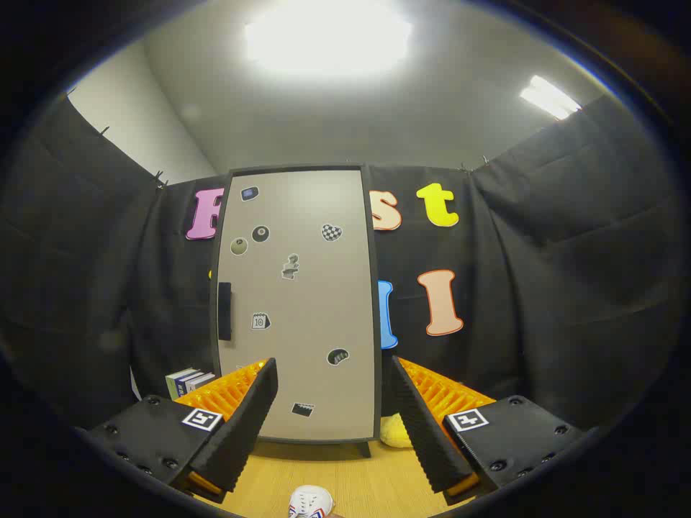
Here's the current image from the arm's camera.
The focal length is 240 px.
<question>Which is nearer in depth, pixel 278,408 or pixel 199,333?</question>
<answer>Of pixel 278,408 and pixel 199,333, the shallower in depth is pixel 278,408.</answer>
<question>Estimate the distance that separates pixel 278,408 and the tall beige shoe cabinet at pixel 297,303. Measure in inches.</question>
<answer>The distance separating pixel 278,408 and the tall beige shoe cabinet at pixel 297,303 is roughly 11 inches.</answer>
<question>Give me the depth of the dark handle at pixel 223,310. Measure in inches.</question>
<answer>From where the picture was taken, the dark handle at pixel 223,310 is about 18 inches away.</answer>
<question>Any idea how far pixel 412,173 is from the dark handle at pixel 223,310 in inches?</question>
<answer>The distance of pixel 412,173 from the dark handle at pixel 223,310 is about 42 inches.</answer>
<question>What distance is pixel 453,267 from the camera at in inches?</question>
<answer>Pixel 453,267 sits 37 inches from the camera.</answer>
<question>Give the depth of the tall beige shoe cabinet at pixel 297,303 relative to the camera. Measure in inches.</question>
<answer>In this image, the depth of the tall beige shoe cabinet at pixel 297,303 is roughly 19 inches.</answer>
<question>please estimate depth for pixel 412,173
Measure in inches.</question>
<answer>In camera coordinates, pixel 412,173 has a depth of 43 inches.</answer>
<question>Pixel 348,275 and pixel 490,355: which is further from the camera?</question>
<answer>Between pixel 348,275 and pixel 490,355, the object deeper in the scene is pixel 490,355.</answer>
